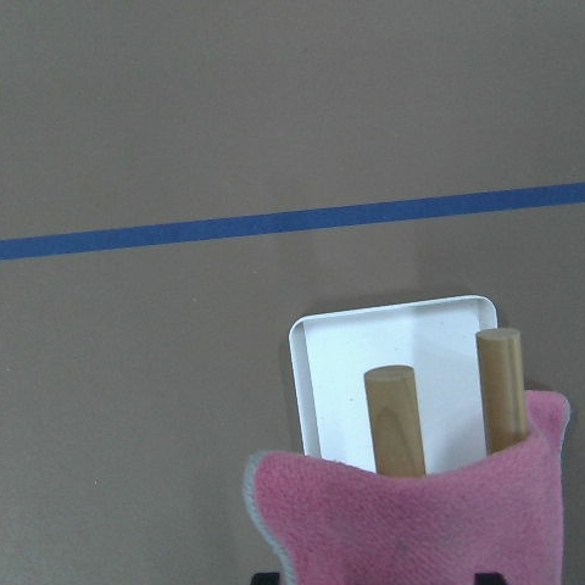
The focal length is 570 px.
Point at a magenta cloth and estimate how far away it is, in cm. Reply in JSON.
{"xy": [343, 524], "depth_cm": 15.6}
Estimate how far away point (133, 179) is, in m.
0.282
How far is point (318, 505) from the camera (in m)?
0.158
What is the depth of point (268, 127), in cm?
28.1
